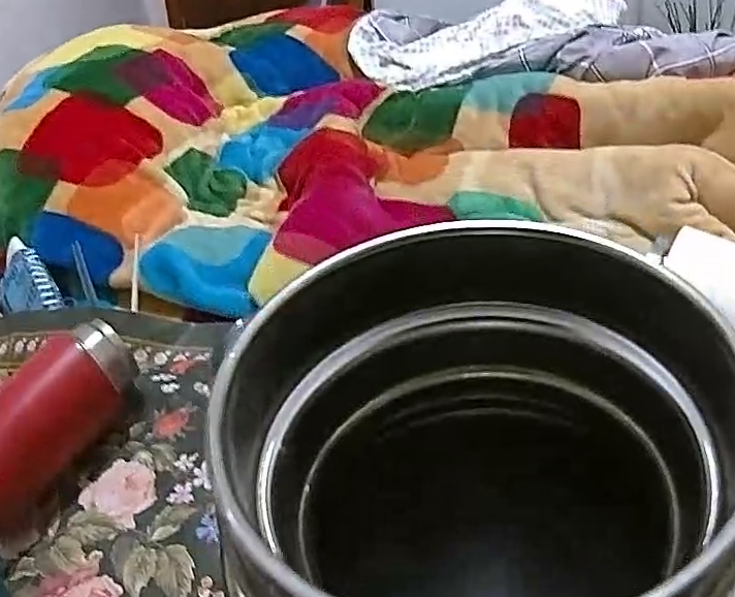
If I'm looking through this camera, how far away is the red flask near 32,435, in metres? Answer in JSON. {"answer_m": 0.29}
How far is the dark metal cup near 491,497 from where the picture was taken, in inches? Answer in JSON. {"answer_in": 4}
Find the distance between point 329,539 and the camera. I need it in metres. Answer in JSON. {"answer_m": 0.10}
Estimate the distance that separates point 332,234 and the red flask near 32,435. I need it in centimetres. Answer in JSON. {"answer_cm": 32}
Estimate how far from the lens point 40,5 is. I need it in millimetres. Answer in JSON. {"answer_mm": 1754}
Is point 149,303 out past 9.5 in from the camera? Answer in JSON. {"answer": true}
